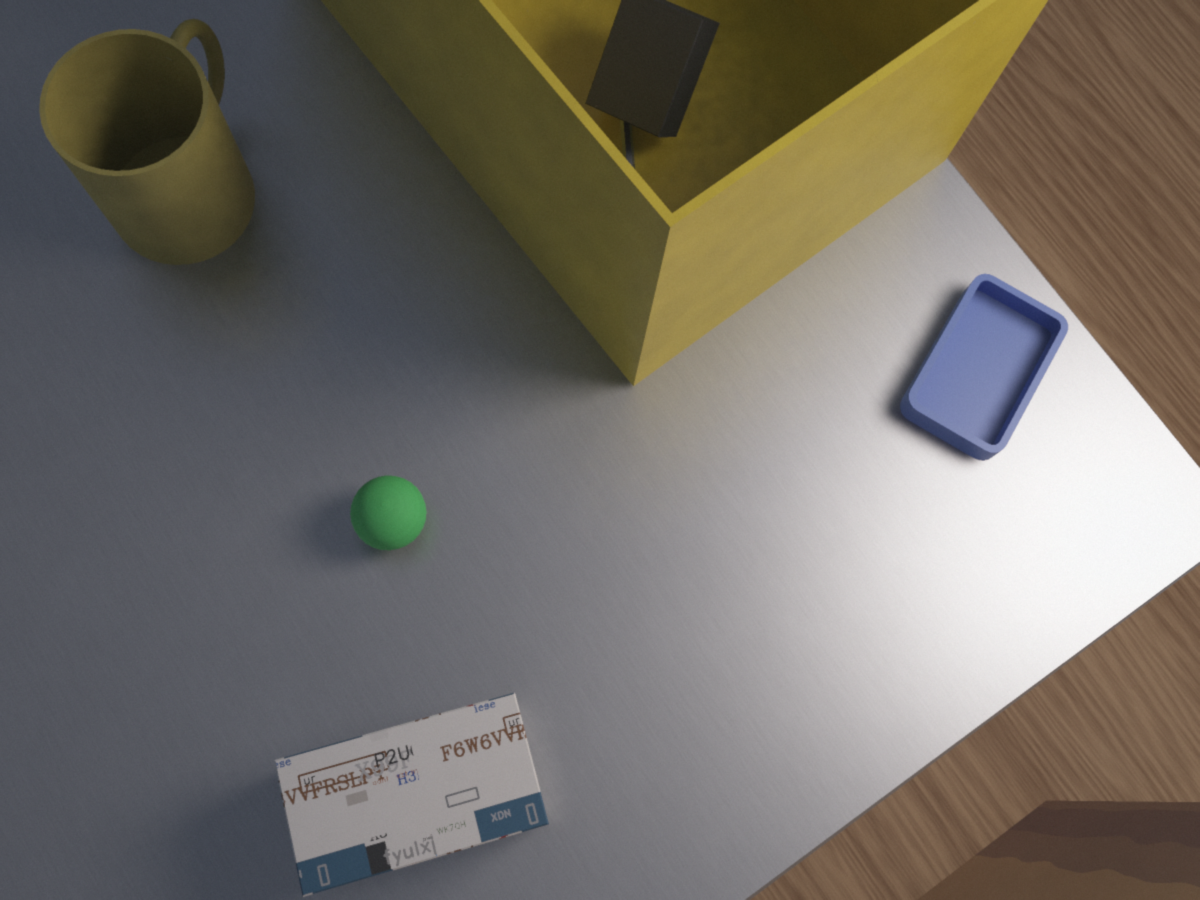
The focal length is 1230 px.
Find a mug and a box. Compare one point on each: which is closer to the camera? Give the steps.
Mug: pixel (140, 124), depth ≈ 75.6 cm
Box: pixel (409, 793), depth ≈ 61.7 cm
Comparison: 61.7 < 75.6
Answer: box
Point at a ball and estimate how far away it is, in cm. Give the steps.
Pixel: (388, 512)
Edges: (350, 512), (425, 512)
Size in pixels = 425 − 350 = 75 px
Real size ≈ 4.2 cm
Depth = focal length × real size ÷ size in pixels = 1230 × 4.2 ÷ 75 = 68.9 cm
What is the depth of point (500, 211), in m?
0.76
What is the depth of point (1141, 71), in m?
1.60
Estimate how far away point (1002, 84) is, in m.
1.58
